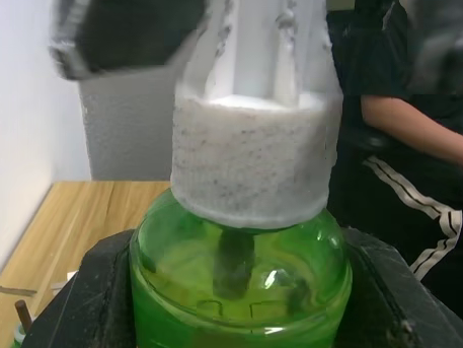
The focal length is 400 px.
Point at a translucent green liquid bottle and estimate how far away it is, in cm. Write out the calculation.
Pixel: (238, 306)
Endpoints: (133, 294), (338, 321)
Span in pixels = sqrt((338 - 133)^2 + (321 - 294)^2) = 207 px
Physical span: about 3.6 cm
Depth = focal length * physical span / span in pixels = 400 * 3.6 / 207 = 7.0 cm
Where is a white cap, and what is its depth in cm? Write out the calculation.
Pixel: (260, 100)
Endpoints: (176, 91), (341, 99)
Span in pixels = sqrt((341 - 176)^2 + (99 - 91)^2) = 165 px
Physical span: about 2.4 cm
Depth = focal length * physical span / span in pixels = 400 * 2.4 / 165 = 5.8 cm
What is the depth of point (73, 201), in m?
0.53
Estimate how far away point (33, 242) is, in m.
0.45
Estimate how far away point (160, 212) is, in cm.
7.1
